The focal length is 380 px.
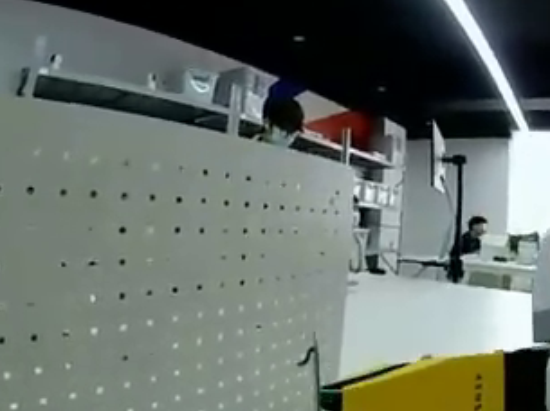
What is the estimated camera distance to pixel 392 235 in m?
4.69

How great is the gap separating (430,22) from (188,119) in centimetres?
232.3

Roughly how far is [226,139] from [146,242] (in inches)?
4.78

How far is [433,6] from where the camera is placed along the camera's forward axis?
2.77m

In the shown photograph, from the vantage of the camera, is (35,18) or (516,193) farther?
(516,193)

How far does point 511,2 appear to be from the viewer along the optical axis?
2.43 m

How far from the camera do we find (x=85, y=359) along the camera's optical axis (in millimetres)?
253

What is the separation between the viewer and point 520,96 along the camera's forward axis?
160.42 inches

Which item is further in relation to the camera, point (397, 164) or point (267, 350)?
point (397, 164)

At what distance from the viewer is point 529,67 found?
339.0 centimetres

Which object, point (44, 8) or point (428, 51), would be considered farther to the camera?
point (428, 51)

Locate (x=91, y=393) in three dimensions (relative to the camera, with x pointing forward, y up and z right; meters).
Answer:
(0.254, -0.145, -0.151)

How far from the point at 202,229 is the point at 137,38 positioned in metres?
3.00

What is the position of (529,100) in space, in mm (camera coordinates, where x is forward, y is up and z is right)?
(4025, 1469, 3236)

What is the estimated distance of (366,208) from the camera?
439.0 centimetres

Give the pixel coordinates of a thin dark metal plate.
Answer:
(316, 383)

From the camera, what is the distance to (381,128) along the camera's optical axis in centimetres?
489.5

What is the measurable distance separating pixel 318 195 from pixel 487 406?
14.95 inches
